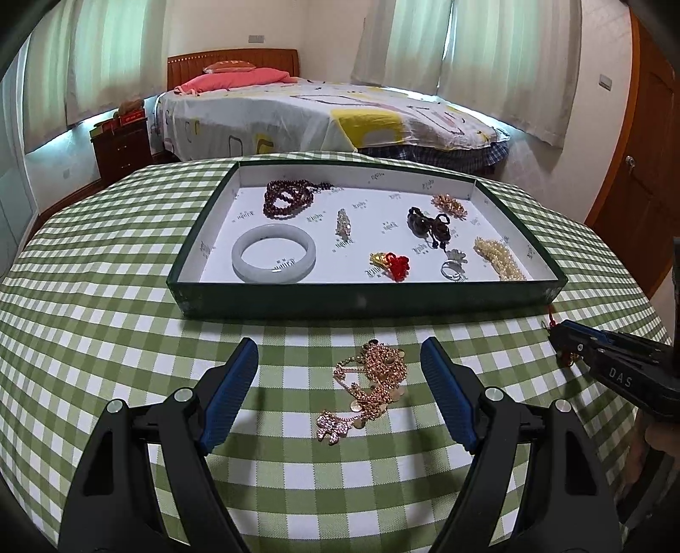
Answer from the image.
Compute the depth of the spot at [481, 115] in camera coordinates.
About 127.6 cm.
Is the bed at pixel [323, 115] further back in the scene than the dark green tray at pixel [271, 304]? Return a boolean.
True
Need the closer of the spot at [334, 384] and the spot at [439, 127] to the camera.
The spot at [334, 384] is in front.
What's the distance between the bed at pixel [323, 115] and the spot at [393, 417]?
My estimate is 50.6 cm.
